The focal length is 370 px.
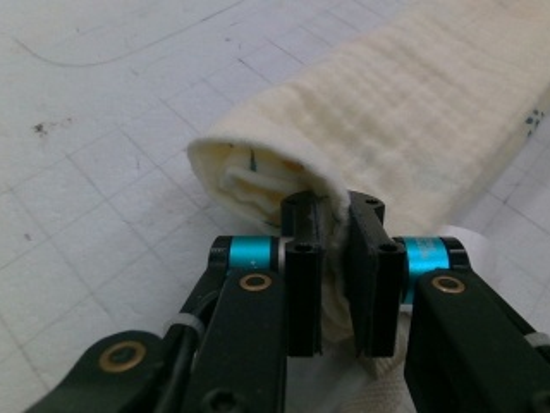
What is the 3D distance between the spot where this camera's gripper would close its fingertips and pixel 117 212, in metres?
0.065

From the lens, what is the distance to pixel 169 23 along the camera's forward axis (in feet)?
0.569

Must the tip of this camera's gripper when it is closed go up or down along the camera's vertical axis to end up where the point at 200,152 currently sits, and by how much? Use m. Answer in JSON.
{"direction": "up", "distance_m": 0.022}

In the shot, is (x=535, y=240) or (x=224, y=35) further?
(x=224, y=35)

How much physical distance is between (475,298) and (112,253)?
9.6cm

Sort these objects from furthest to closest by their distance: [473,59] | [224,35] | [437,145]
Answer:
[224,35] > [473,59] > [437,145]

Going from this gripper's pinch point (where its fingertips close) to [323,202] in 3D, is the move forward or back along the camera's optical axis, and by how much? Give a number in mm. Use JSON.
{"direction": "back", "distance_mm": 18}

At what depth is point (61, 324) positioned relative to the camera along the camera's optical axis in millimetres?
101

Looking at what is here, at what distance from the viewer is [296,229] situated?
0.080 m

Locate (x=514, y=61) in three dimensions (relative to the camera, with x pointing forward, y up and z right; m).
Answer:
(0.149, 0.060, 0.100)

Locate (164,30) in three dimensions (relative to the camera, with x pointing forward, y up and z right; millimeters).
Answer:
(171, 80, -50)

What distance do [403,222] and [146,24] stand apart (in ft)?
0.479

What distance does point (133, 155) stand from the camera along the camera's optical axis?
0.432 feet

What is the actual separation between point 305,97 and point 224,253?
6.3cm

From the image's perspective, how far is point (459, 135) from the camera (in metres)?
0.120

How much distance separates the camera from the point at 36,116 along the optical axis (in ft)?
0.456

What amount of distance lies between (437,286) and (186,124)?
0.350 ft

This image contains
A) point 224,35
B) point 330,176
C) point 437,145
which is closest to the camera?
point 330,176

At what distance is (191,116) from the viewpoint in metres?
0.143

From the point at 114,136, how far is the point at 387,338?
0.372ft

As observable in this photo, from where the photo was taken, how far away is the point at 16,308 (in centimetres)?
10.3

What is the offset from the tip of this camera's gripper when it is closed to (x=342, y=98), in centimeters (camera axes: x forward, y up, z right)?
(1.1, 4.3, 0.8)

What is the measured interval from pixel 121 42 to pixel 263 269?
0.449 ft

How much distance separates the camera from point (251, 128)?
0.103 metres

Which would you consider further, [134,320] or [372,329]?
[134,320]

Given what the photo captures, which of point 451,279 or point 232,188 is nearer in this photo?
point 451,279

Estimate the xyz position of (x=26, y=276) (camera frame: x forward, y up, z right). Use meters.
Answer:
(0.107, -0.020, -0.070)
